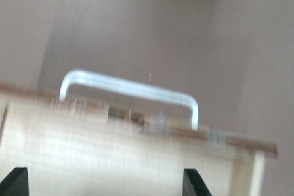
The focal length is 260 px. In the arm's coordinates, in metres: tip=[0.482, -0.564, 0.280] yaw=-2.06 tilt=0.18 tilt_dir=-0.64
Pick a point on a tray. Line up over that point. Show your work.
Tray: pixel (106, 154)
Spot straight below the gripper: (111, 146)
Offset right in the image ≈ -0.005 m
Offset up in the image ≈ -0.010 m
Image right, in the arm's axes = (cos(yaw), sin(yaw)) = (cos(-2.06), sin(-2.06)) = (-0.470, -0.883)
Image up, in the arm's axes = (-sin(yaw), cos(yaw)) = (0.883, -0.470)
Move = offset right × image right + offset up × image up = -0.005 × (-0.470, -0.883) + (-0.010) × (0.883, -0.470) = (-0.006, 0.009) m
New position = tip + move = (0.482, -0.564) + (-0.006, 0.009) = (0.476, -0.555) m
Distance to move = √((-0.006)² + 0.009²) = 0.011 m
Already lined up (within 0.02 m)? 0.011 < 0.02, so yes
